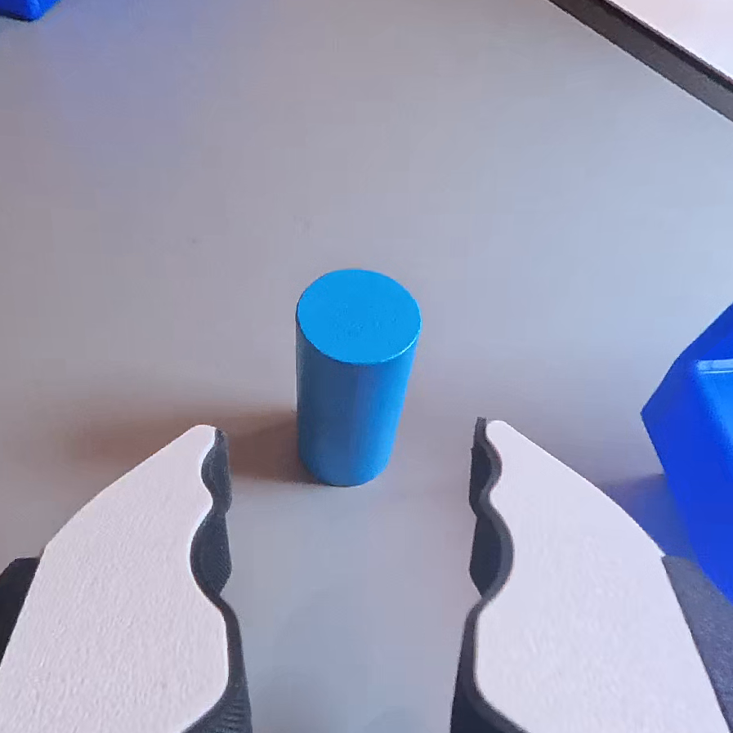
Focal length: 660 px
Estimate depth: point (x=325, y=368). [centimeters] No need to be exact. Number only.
15
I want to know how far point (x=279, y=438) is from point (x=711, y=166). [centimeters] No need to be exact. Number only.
23
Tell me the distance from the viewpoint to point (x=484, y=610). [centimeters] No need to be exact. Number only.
8
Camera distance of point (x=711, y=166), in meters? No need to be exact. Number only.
0.31
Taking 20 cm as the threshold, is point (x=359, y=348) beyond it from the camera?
No.
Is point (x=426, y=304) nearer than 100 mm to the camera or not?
No.
